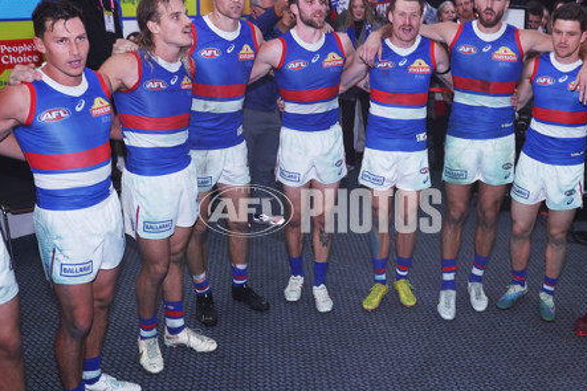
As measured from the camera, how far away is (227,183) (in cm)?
333

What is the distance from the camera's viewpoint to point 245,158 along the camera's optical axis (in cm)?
336

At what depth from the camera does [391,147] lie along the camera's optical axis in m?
3.34

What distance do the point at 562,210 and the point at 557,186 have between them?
0.50 feet

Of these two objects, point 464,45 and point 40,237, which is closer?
point 40,237

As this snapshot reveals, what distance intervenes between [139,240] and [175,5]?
1.06 metres

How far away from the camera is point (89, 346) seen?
2.62 meters

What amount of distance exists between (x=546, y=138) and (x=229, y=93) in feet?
5.57

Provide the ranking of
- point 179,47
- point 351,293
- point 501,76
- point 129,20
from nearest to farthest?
point 179,47 → point 501,76 → point 351,293 → point 129,20

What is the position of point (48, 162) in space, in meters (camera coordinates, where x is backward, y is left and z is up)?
(-2.21, 0.88, 0.12)

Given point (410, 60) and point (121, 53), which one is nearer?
point (121, 53)

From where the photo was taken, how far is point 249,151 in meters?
4.77

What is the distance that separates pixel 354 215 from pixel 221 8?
2656mm

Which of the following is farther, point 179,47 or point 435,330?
point 435,330

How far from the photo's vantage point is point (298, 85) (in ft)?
10.8

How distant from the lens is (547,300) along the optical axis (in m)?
3.42

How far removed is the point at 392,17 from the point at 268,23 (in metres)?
1.59

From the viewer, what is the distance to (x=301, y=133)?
3.37 metres

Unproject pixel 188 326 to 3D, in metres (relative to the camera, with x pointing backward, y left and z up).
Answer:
(-3.44, 0.60, -0.75)

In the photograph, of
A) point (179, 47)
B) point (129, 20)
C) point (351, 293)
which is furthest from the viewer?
point (129, 20)

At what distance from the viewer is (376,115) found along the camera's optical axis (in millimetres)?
3359

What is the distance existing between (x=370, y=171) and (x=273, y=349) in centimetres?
113

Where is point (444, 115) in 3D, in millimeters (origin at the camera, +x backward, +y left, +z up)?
(-6216, -1580, 830)
